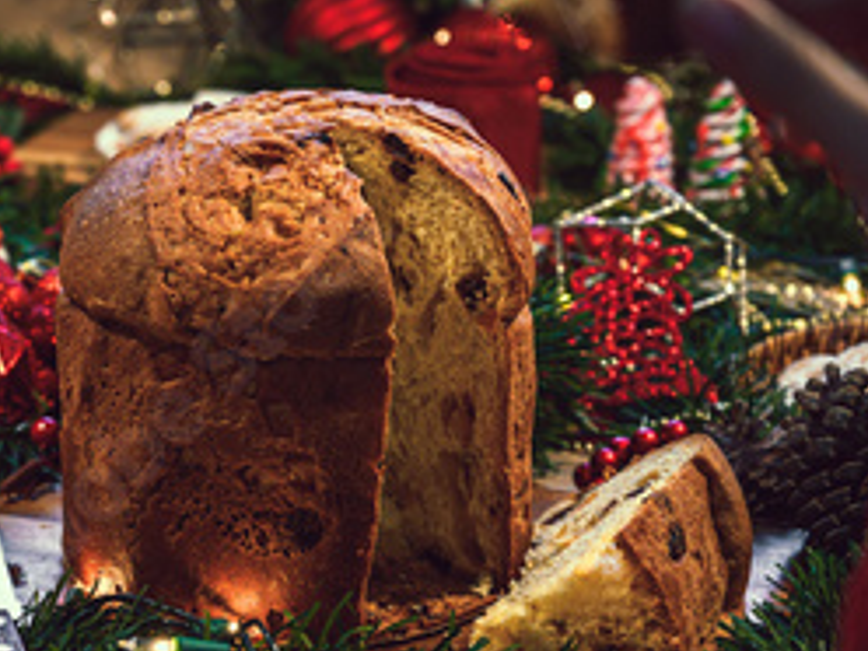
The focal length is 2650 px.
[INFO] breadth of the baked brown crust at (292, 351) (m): 0.178
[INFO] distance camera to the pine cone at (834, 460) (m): 0.996
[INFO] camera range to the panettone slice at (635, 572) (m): 0.882
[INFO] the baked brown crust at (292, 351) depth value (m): 0.901
